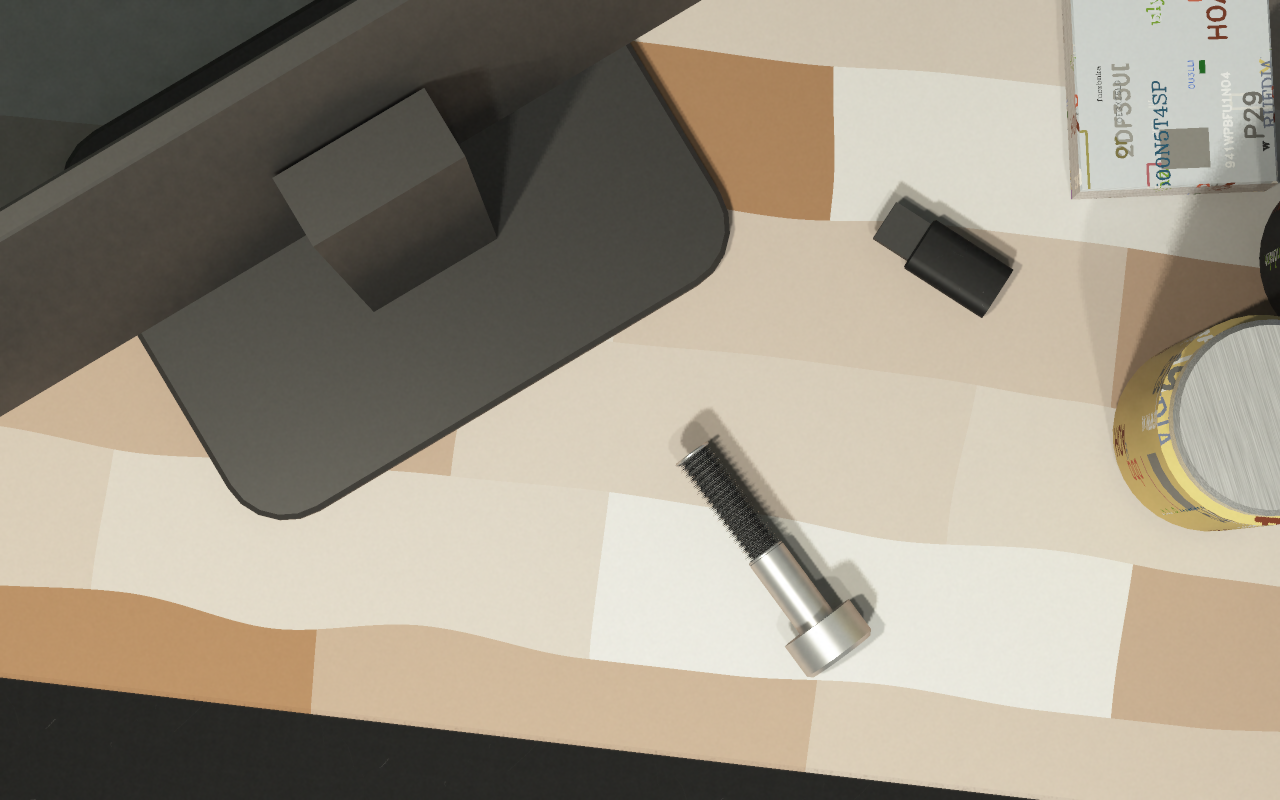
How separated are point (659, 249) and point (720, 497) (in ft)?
0.32

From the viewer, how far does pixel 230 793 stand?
2.17 meters

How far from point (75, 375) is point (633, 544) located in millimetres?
225

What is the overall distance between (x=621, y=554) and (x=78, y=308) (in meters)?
0.31

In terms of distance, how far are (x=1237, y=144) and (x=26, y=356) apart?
472 millimetres

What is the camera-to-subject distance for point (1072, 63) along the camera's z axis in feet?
4.67

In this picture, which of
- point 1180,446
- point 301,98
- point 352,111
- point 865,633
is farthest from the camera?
point 865,633

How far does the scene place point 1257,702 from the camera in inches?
56.52

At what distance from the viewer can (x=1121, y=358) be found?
1.44 meters

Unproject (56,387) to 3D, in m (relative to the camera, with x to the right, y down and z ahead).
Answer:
(-0.225, -0.005, 1.441)

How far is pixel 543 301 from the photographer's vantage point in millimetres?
1433

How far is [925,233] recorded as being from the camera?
4.696ft

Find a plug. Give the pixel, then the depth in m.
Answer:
(944,259), 1.430 m

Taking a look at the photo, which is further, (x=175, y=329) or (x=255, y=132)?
(x=175, y=329)

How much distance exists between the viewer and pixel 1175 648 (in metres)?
1.44

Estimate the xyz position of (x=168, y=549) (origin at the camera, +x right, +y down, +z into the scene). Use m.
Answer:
(-0.181, 0.057, 1.438)

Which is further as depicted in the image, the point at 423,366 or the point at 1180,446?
the point at 423,366

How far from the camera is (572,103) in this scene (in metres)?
1.44
